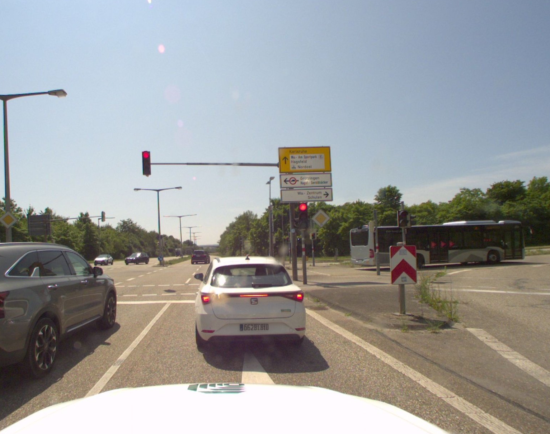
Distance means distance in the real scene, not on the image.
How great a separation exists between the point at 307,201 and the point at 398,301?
895 centimetres

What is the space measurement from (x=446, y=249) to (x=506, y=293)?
1402cm

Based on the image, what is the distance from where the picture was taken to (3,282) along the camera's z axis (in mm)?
3338

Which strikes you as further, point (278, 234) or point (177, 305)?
point (278, 234)

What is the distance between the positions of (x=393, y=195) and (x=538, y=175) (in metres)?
35.3

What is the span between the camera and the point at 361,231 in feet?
77.9

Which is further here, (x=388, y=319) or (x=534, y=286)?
(x=534, y=286)

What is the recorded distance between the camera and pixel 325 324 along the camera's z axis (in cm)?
702

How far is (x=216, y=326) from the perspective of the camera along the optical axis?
4.67 meters

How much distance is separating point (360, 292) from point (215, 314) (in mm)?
7564

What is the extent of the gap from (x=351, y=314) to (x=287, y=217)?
183 ft

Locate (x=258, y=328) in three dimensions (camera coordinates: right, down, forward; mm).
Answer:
(-265, 1547, 4800)

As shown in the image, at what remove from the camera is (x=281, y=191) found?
17.5 metres

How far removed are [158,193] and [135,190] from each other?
107 inches

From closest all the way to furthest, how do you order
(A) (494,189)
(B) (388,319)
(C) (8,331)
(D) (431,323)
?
(C) (8,331) → (D) (431,323) → (B) (388,319) → (A) (494,189)

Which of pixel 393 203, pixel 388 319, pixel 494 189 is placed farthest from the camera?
pixel 494 189

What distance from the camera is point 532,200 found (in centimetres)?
6740

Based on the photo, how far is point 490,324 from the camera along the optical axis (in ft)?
23.4

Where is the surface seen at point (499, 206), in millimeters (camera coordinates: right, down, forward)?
(33934, -1112, 62605)

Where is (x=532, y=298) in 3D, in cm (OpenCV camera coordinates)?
(689, 230, 1094)

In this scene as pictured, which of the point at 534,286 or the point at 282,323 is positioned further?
the point at 534,286

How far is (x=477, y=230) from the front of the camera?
2672 cm

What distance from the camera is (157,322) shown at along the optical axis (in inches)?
276
